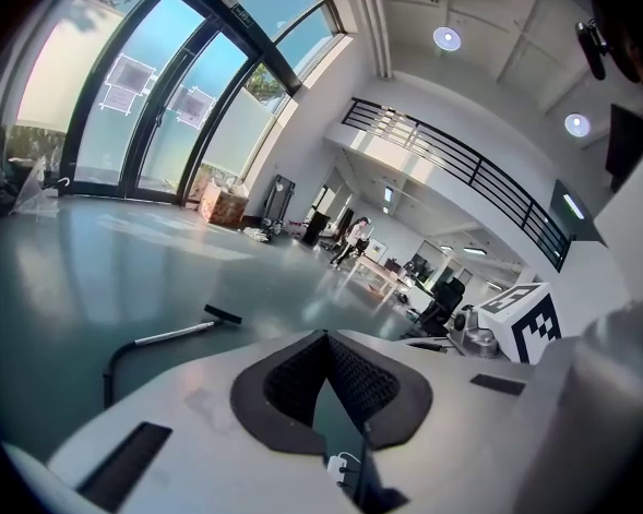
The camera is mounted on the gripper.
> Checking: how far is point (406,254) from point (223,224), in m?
6.554 metres
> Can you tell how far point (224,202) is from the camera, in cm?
212.9 centimetres
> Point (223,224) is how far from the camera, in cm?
233.2 centimetres
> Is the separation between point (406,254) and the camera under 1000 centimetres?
yes
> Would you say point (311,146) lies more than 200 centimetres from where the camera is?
yes
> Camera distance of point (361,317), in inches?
85.7 inches
